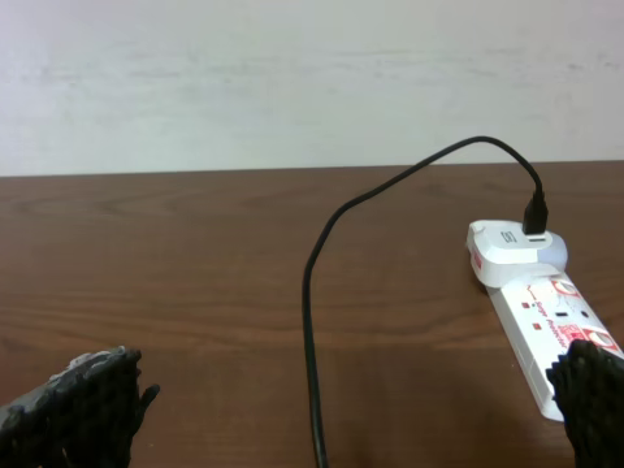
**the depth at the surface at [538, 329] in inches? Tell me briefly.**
Estimated at 11 inches.

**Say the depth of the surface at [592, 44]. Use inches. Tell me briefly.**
About 20 inches from the camera.

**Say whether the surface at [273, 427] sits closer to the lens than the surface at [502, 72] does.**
yes

